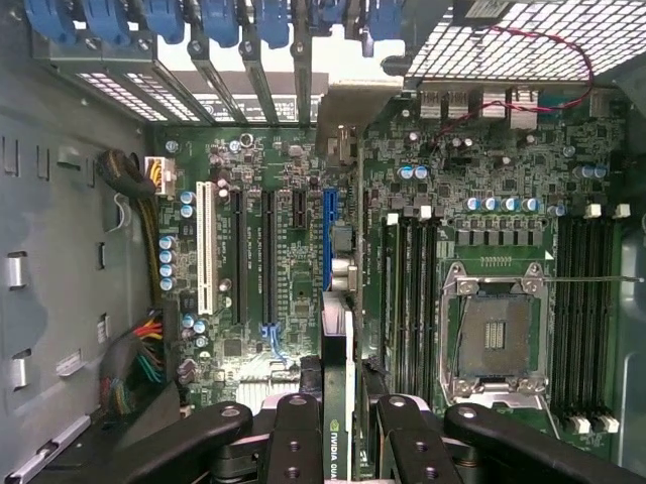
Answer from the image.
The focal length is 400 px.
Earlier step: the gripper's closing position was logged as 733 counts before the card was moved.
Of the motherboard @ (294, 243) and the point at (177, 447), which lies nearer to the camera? point at (177, 447)
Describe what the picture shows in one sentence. Black gripper fingers hold an NVIDIA graphics card inside an open computer case, above a green motherboard with an exposed processor socket and several expansion slots.
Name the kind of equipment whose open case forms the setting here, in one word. Computer
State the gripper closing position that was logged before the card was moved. The logged gripper closing position was 733 counts.
